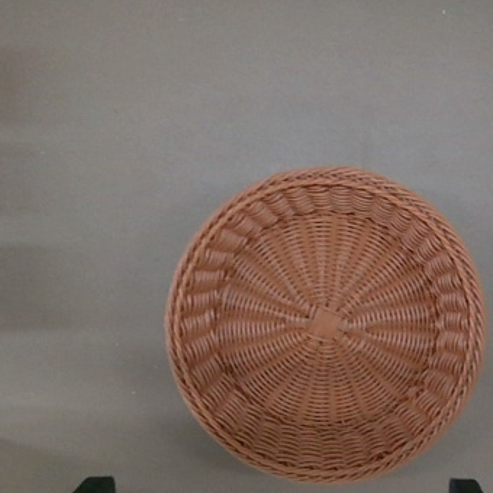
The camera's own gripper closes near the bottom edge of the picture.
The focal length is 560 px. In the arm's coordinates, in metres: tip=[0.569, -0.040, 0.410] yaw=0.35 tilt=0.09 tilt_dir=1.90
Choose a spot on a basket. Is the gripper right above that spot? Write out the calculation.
Basket: at (326, 322)
Spot straight below the gripper: (314, 330)
Gap right in the picture ≈ 0.014 m
Gap up in the picture ≈ 0.008 m
Picture right, in the arm's axes = (cos(yaw), sin(yaw)) = (cos(0.35), sin(0.35)) = (0.939, 0.343)
Picture up, in the arm's axes = (-sin(yaw), cos(yaw)) = (-0.343, 0.939)
Move = gap right × picture right + gap up × picture up = 0.014 × (0.939, 0.343) + 0.008 × (-0.343, 0.939) = (0.010, 0.012) m
New position = tip + move = (0.569, -0.040) + (0.010, 0.012) = (0.579, -0.028) m
Length of the move = √(0.010² + 0.012²) = 0.016 m
Lined up (within 0.02 m)? 0.016 < 0.02, so yes
